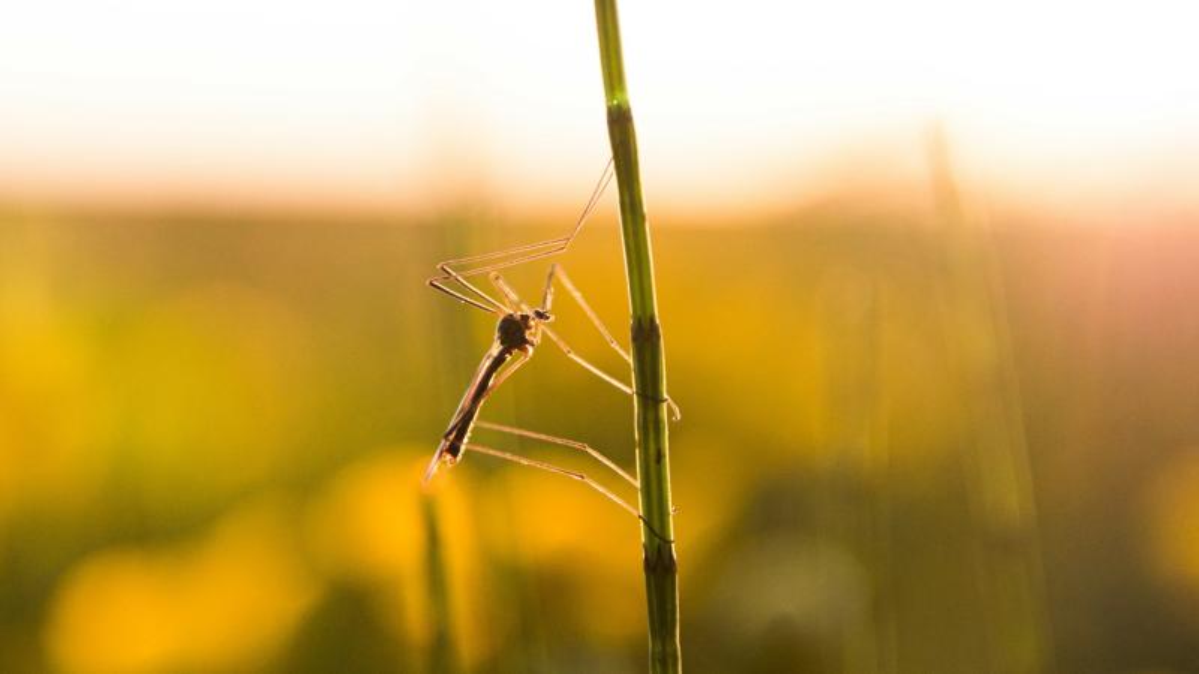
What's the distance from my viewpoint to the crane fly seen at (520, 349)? Looks like 16.8 centimetres.
